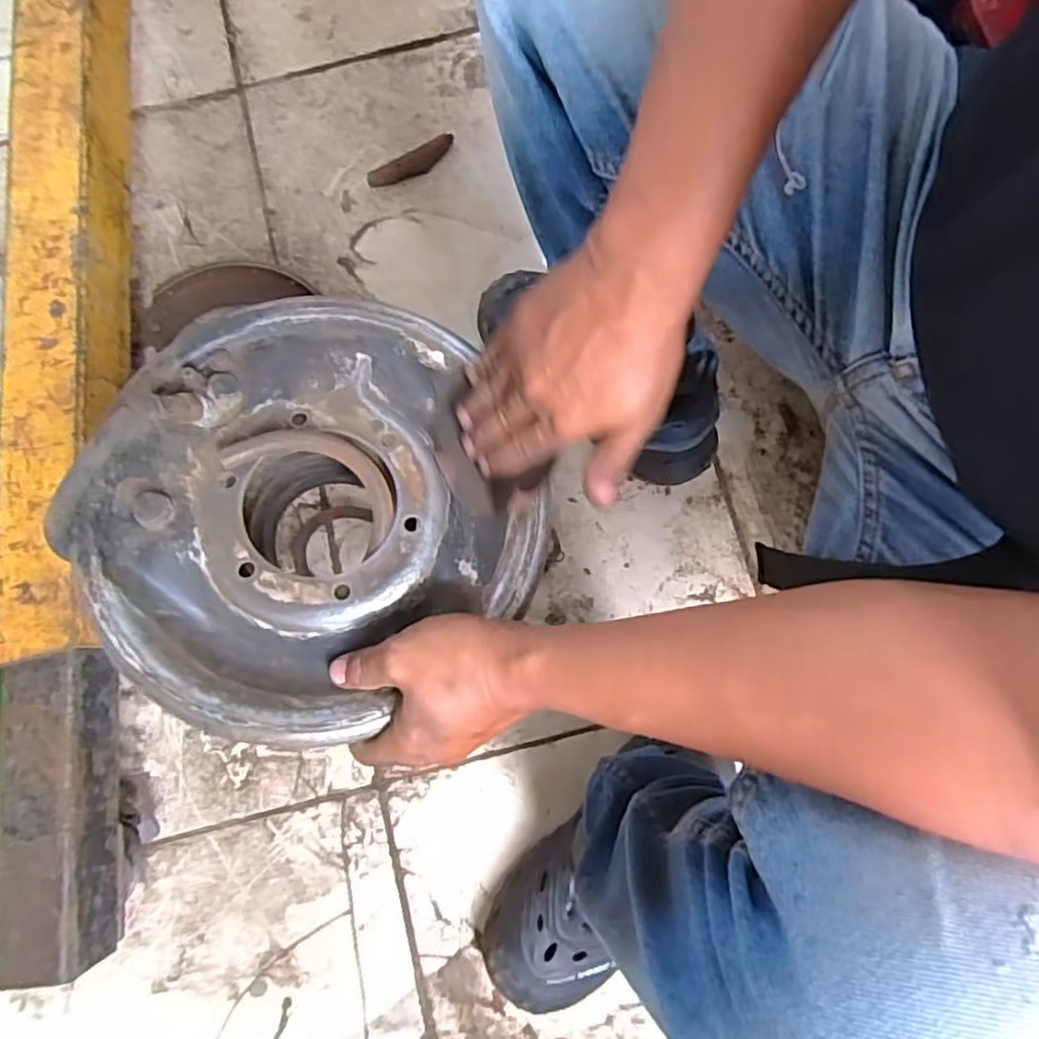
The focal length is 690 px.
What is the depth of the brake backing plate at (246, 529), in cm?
40.2
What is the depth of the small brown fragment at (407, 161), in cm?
78.8
